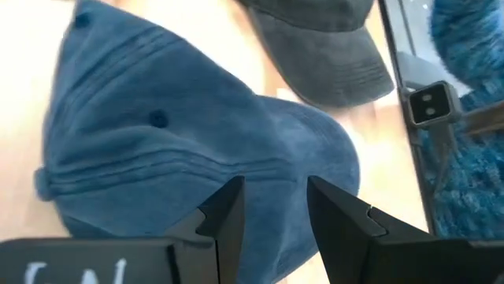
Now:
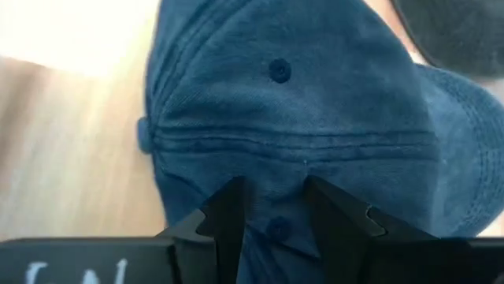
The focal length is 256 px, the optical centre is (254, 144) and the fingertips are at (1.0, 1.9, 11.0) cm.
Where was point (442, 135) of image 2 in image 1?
[299, 158]
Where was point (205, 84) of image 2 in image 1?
[91, 133]
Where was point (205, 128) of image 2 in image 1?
[99, 167]
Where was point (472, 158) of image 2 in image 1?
[321, 173]
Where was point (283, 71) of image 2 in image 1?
[162, 119]
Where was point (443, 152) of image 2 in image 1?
[299, 171]
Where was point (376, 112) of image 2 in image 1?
[242, 150]
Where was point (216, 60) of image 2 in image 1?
[99, 114]
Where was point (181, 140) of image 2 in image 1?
[77, 181]
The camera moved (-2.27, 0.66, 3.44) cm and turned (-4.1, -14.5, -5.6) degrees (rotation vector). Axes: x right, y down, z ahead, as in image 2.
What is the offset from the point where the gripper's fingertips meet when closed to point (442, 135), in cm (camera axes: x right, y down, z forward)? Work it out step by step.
Match in image 1: (299, 158)
Lens distortion: small
Without the rotation = (299, 158) rotated by (4.1, 14.5, 5.6) degrees = (369, 148)
Parallax in x = 369 - 442 = -73 px
Pixels from centre = 369 - 254 = 115 px
Depth = (focal length · move right - pixels from centre · move ahead) / parallax = (256 · (-2.27) - 115 · 3.44) / (-73) = (-581.12 - 395.6) / (-73) = -976.72 / (-73) = 13.4 cm
Right of the camera ≈ 10.0 cm
Down from the camera ≈ -0.5 cm
Offset = (right, down, depth) - fingertips = (10.0, -0.5, 13.4) - (1.0, 1.9, 11.0) = (9.0, -2.4, 2.4) cm
Is that point where the fingertips would close? no
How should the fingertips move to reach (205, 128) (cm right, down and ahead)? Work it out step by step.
Match in image 1: (99, 167)
Lens distortion: small
Without the rotation = (99, 167) rotated by (4.1, 14.5, 5.6) degrees = (177, 136)
Parallax in x = 177 - 205 = -28 px
Pixels from centre = 177 - 254 = -77 px
Depth = (focal length · move right - pixels from centre · move ahead) / parallax = (256 · (-2.27) - (-77) · 3.44) / (-28) = (-581.12 - (-264.88)) / (-28) = -316.24 / (-28) = 11.3 cm
Right of the camera = (x - centre x) · depth / focal length = (205 - 254) · 11.3 / 256 = -2.2 cm
Down from the camera = (y - centre y) · depth / focal length = (128 - 144) · 11.3 / 256 = -0.7 cm
Offset = (right, down, depth) - fingertips = (-2.2, -0.7, 11.3) - (1.0, 1.9, 11.0) = (-3.2, -2.6, 0.3) cm
Is that point where the fingertips would close? no
